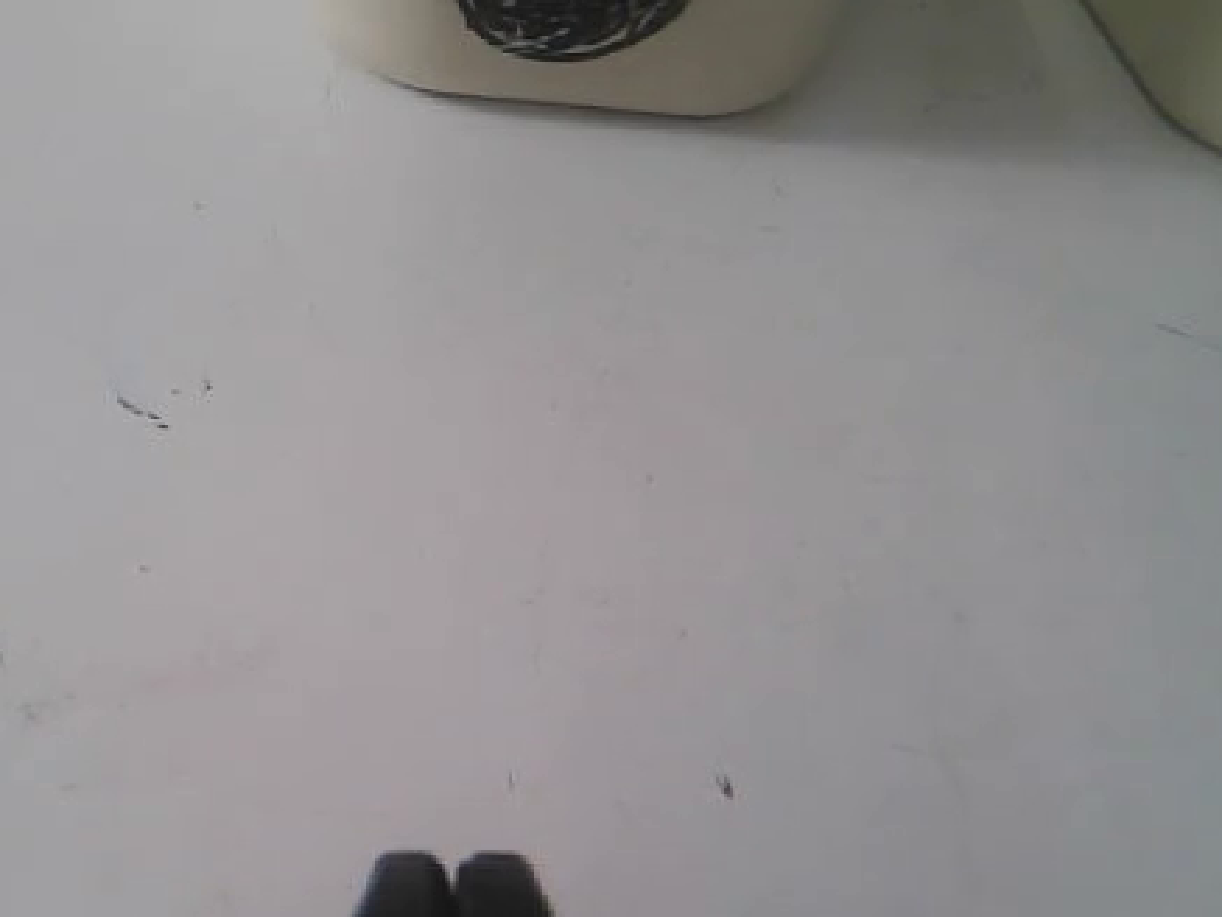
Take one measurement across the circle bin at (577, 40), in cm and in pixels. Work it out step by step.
True size ≈ 14.2 cm
Opposite edges: (336, 46), (823, 46)
Size in the image = 823 - 336 = 487 px
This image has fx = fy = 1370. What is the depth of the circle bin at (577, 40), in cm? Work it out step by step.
Distance from the camera = focal length × true size / size in the image = 1370 × 14.2 / 487 = 39.9 cm
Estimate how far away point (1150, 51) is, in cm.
44.8
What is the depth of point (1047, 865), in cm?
24.9
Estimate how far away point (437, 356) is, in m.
0.329
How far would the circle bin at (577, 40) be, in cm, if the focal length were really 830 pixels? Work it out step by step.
Distance from the camera = focal length × true size / size in the image = 830 × 14.2 / 487 = 24.2 cm
